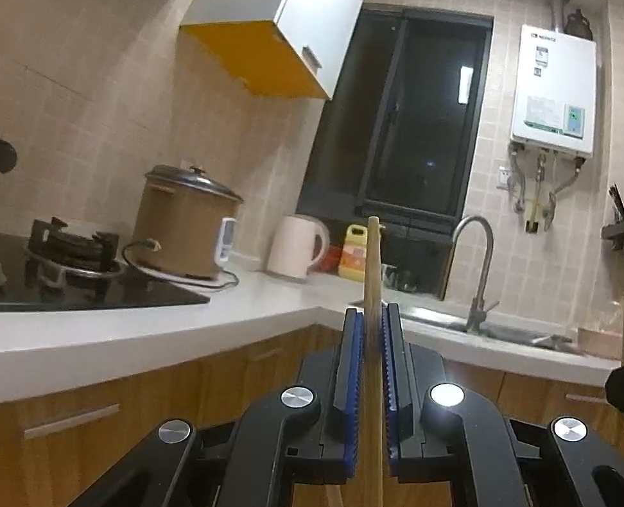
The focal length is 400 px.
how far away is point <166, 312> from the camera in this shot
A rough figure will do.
About 563 millimetres
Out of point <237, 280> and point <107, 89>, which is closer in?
Point <107, 89>
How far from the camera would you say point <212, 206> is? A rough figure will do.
About 936 millimetres
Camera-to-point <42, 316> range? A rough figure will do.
About 366 millimetres
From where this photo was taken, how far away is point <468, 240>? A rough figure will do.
About 1461 millimetres
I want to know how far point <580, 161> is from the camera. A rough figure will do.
About 1269 millimetres
